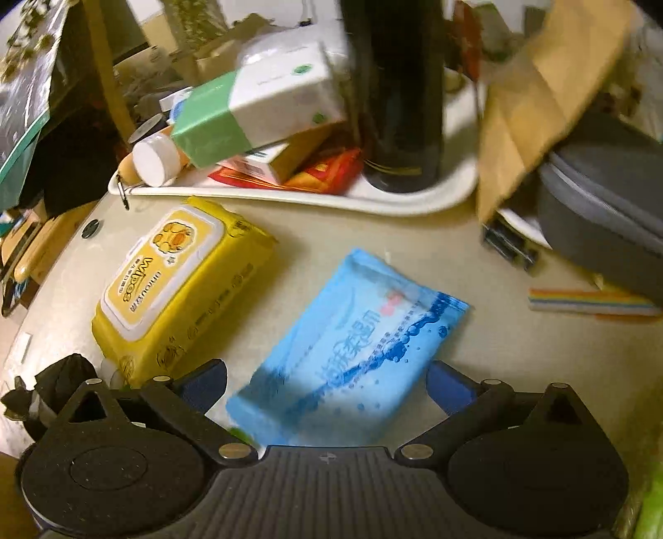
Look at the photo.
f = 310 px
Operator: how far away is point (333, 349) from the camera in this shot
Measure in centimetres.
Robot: Estimated at 13.9 centimetres.
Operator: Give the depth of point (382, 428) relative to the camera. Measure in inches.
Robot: That's 5.3 inches.
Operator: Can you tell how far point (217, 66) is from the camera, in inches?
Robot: It's about 11.2 inches away.
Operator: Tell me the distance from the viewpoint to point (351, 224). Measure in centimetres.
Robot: Around 21.6 centimetres.
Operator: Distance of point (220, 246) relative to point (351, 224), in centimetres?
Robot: Close to 9.2 centimetres.
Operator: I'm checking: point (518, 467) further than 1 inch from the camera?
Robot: Yes
